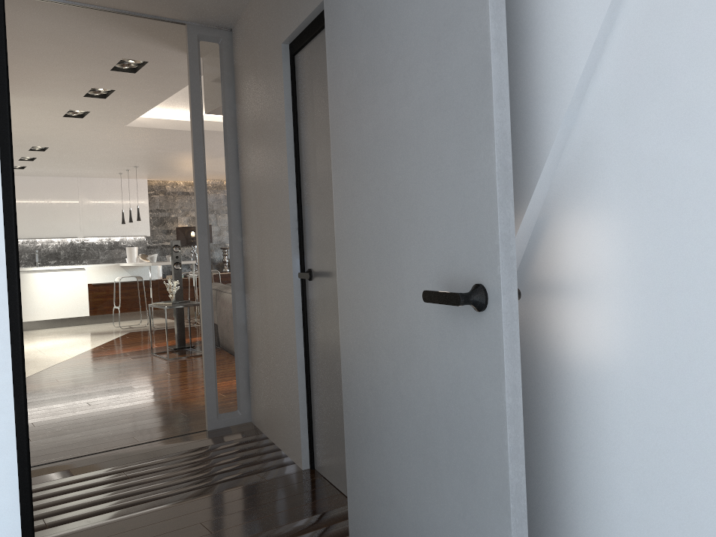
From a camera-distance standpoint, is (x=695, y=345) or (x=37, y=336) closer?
(x=695, y=345)

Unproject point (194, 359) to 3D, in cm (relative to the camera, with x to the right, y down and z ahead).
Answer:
(-169, 94, 710)

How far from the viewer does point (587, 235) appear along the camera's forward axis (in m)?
1.32

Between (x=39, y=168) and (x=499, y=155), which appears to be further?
(x=39, y=168)

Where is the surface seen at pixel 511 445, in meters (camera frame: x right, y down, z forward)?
(0.31, 0.36, 1.33)

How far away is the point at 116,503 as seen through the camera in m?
3.06

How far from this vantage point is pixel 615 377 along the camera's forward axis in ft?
4.17

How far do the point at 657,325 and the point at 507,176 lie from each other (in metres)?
0.41

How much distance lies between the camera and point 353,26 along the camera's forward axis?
1.94 meters

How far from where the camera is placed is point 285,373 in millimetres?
3519

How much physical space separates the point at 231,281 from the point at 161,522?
5.78 feet

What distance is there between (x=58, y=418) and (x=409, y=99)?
409 cm

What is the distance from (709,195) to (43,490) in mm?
3287

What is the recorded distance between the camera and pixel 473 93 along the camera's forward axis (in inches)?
53.9

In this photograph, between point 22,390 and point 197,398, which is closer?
point 22,390

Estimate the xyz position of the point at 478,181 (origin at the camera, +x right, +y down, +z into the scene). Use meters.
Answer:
(0.25, -0.18, 1.37)

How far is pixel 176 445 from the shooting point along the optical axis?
391 centimetres

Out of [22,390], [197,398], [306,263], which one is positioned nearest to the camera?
[22,390]

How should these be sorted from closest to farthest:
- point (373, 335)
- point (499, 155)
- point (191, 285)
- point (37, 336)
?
point (499, 155) < point (373, 335) < point (37, 336) < point (191, 285)

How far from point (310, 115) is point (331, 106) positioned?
96cm

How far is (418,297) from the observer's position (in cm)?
165

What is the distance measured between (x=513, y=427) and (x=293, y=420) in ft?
7.33

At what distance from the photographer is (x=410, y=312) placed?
1.70 m
